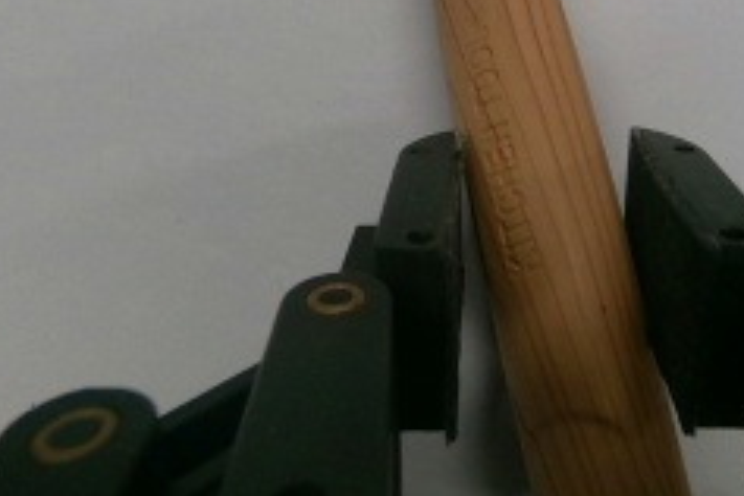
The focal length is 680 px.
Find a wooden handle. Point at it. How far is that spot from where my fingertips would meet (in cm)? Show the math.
Where the fingertips would meet: pixel (536, 189), depth ≈ 11.2 cm
Wooden handle: pixel (538, 199), depth ≈ 8.6 cm
Ahead = object depth - fingertip depth = 8.6 - 11.2 = -2.6 cm
Right of the fingertips ≈ -0.2 cm
Down from the fingertips ≈ 0.0 cm
Total distance = √(ahead² + right² + down²) = √((-2.6)² + (-0.2)² + 0.0²) = 2.6 cm
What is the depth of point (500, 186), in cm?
8.8
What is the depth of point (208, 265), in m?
0.110
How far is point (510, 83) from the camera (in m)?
0.094
